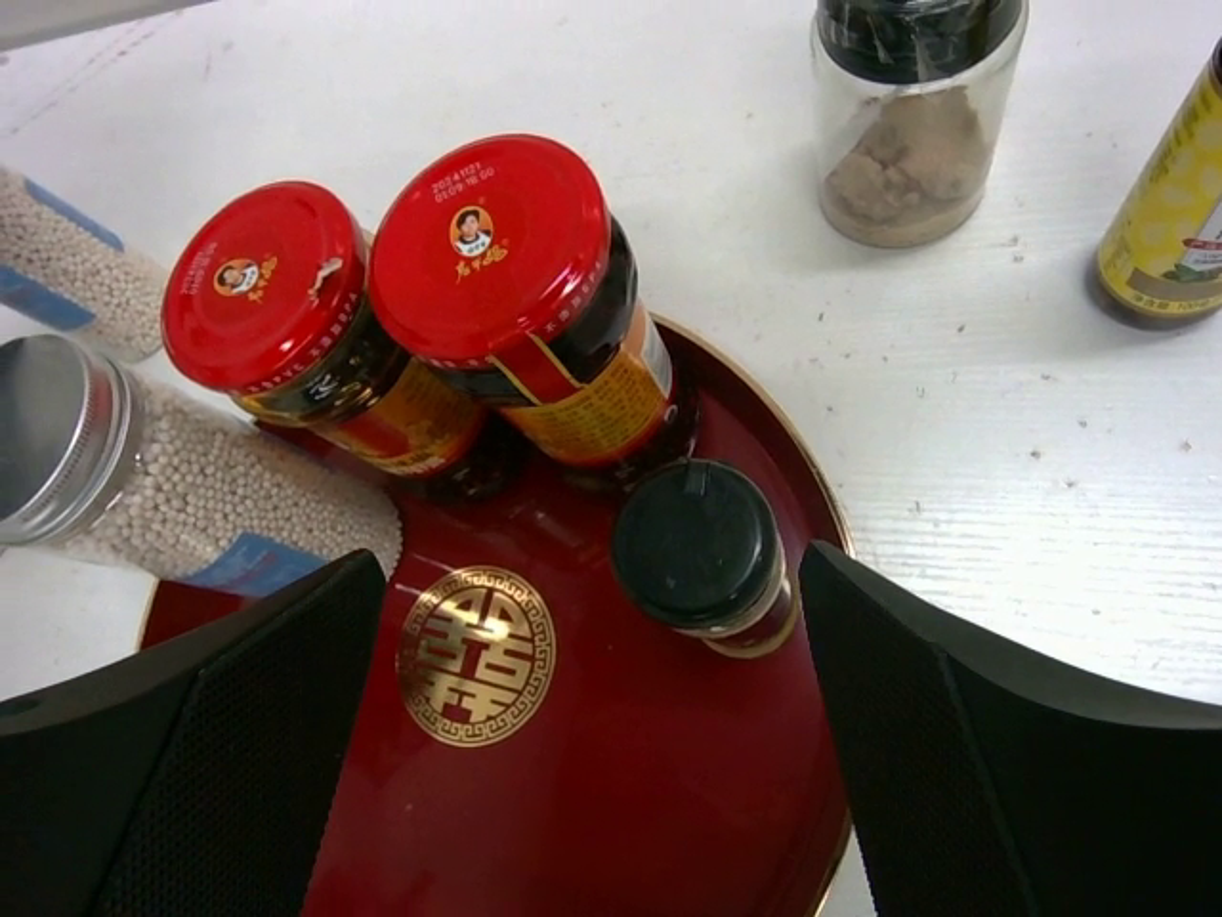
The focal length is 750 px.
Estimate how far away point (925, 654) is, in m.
0.09
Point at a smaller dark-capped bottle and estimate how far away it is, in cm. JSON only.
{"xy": [697, 553], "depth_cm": 17.6}
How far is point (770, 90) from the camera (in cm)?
34.6
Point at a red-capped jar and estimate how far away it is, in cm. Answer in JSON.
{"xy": [503, 266], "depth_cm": 18.3}
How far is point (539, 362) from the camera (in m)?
0.19
